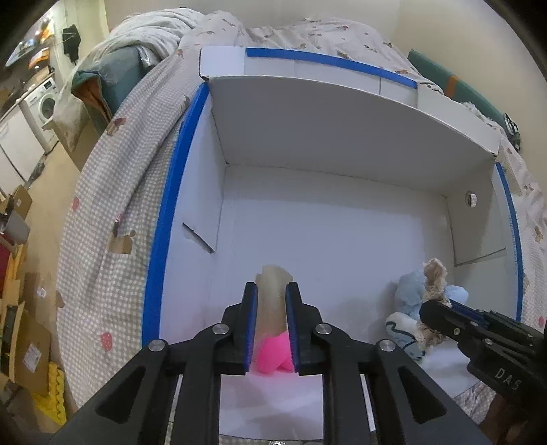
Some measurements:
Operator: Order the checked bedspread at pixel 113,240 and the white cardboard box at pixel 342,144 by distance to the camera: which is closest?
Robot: The white cardboard box, by the look of it.
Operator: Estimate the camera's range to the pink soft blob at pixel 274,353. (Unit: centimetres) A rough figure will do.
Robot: Estimated at 15 centimetres.
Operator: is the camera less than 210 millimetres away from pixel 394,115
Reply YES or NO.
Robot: YES.
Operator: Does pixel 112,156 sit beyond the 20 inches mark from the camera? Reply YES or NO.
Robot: NO.
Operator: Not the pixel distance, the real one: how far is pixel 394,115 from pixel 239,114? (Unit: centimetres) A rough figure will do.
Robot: ~14 centimetres
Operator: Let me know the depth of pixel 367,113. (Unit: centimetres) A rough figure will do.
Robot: Somewhere near 15 centimetres.
